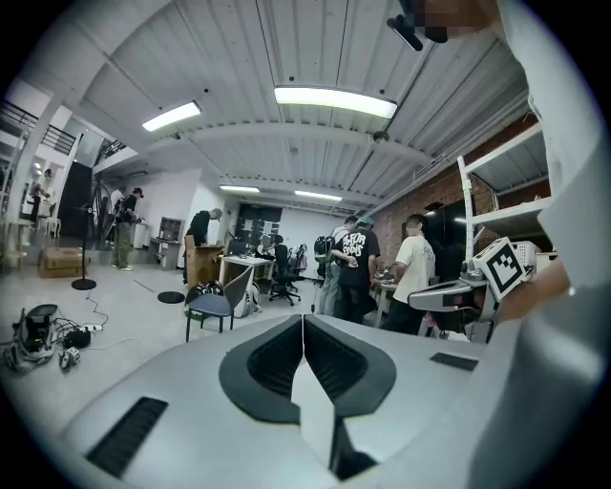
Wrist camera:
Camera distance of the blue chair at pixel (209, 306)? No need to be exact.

Roughly 106cm from the viewpoint.

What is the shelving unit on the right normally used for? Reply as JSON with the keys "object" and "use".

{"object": "shelving unit", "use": "storing and holding items"}

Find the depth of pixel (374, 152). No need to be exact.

About 207cm.

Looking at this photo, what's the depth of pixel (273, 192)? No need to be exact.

It's roughly 426cm from the lens.

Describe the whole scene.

A wide fisheye view shows a large indoor workspace with a pale floor, a ribbed white ceiling and bright strip lights. Several people are standing around the room, some of them gathered near tables, with chairs, boxes and equipment around them. Dark gripper jaws fill the bottom of the view, and there are metal shelves and a brick wall on the right.

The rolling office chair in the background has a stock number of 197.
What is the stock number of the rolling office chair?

197

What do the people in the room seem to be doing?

Standing and working around tables

